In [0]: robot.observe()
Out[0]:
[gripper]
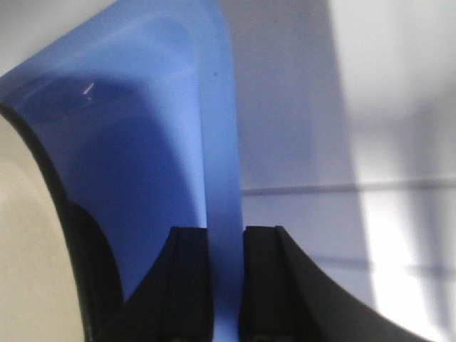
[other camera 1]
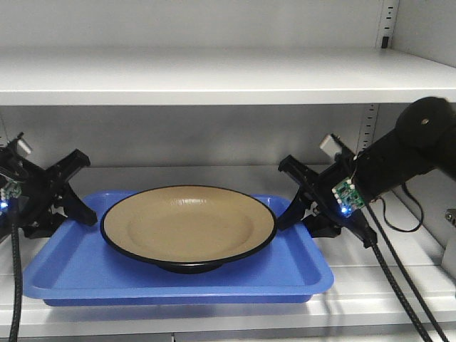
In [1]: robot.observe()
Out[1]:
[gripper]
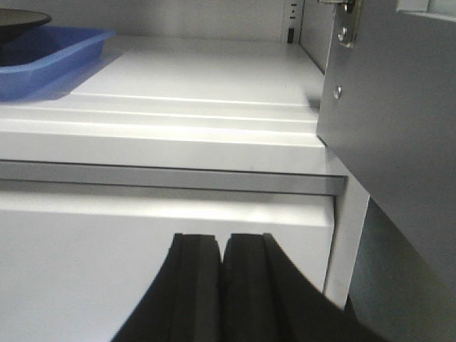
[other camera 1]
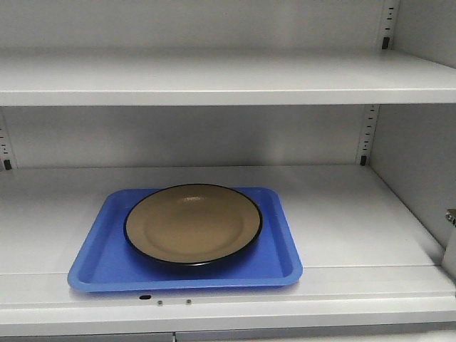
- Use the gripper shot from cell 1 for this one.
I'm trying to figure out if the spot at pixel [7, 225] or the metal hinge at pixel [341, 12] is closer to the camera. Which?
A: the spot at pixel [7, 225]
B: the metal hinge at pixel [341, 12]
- B
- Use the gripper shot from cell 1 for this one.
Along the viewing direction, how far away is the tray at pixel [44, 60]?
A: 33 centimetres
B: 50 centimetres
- A
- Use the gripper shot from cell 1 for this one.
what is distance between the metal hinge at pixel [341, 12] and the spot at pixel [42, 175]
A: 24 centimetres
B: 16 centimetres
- A
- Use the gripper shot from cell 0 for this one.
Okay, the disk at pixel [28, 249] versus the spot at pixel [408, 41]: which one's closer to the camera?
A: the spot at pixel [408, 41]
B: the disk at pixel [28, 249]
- A
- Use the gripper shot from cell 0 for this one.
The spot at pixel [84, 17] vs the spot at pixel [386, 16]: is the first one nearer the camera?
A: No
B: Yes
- A
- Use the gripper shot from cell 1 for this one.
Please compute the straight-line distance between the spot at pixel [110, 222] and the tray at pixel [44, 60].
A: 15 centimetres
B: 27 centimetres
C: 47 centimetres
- A
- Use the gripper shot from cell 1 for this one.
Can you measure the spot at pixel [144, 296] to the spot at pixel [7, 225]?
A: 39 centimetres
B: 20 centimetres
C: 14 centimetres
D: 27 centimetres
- D
